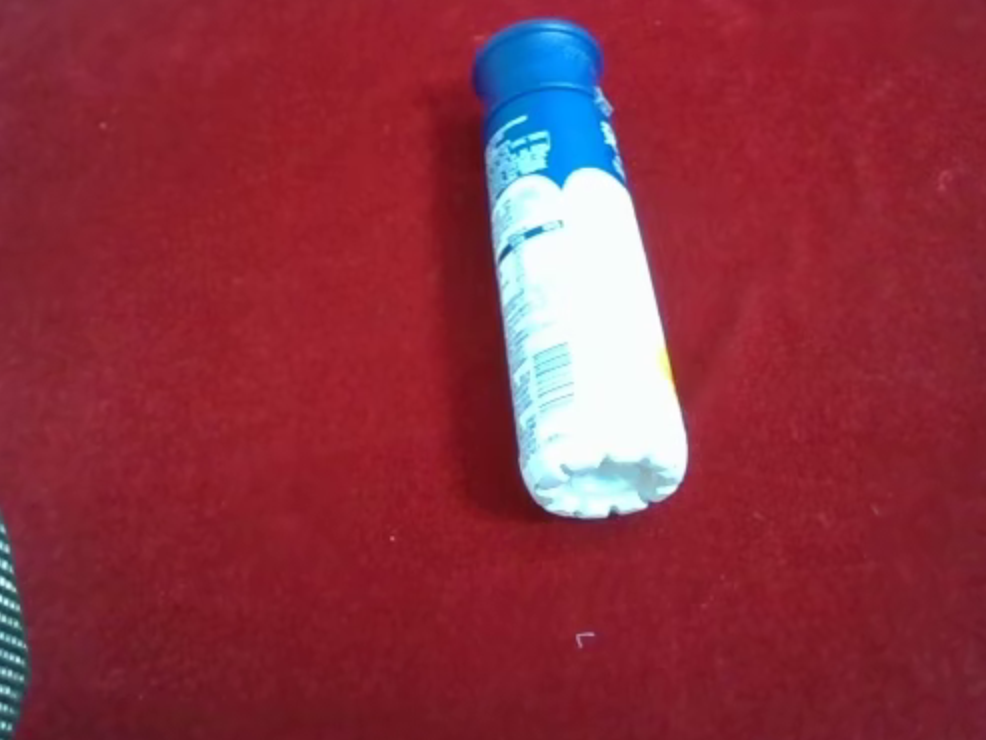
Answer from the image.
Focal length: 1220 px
(1) Check: the bottle lies to the left of the end effector? Write 1 for yes and 0 for no.
Solution: 0
(2) Forward gap along the gripper's pointing direction between gripper tips and the bottle?
Solution: 0.24 metres.
